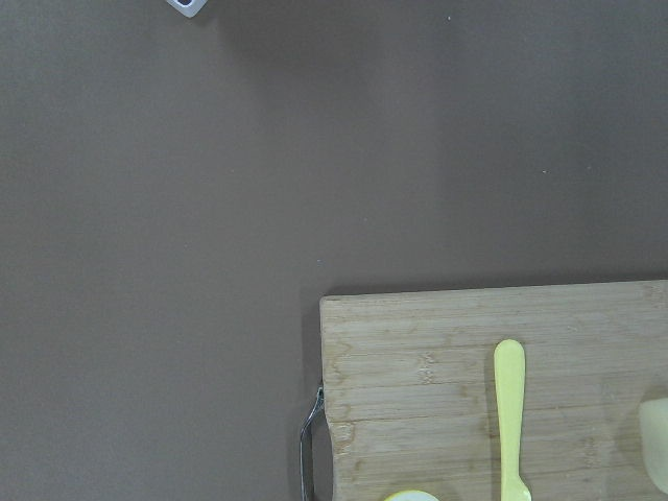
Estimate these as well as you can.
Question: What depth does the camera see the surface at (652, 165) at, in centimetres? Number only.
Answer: 37.2

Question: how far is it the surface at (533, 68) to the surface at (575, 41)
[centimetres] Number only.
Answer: 4.0

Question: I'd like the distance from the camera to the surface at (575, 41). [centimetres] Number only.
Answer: 37.1

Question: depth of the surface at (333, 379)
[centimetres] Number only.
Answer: 33.6

